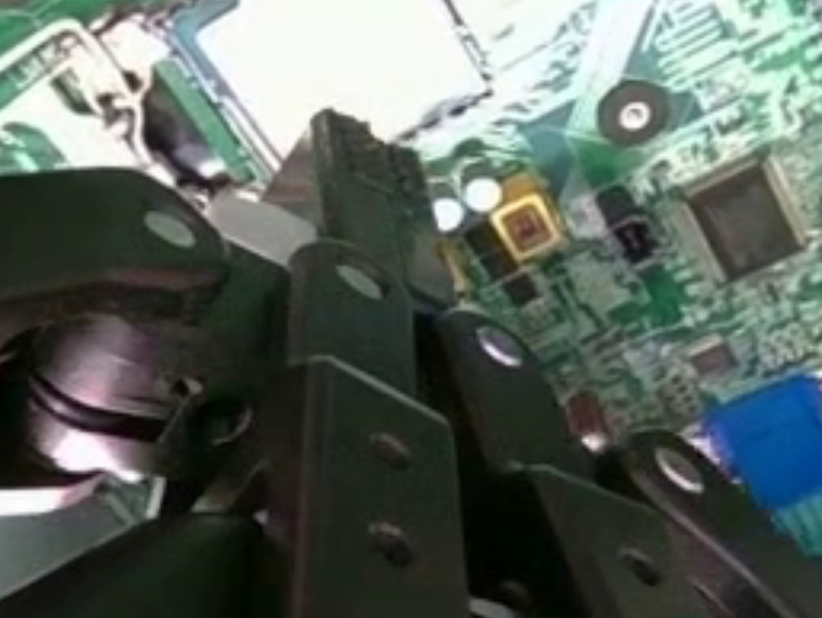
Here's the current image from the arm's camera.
Prompt: open gripper how much for the chip at x=740, y=212?
Response: ~0.6 inches

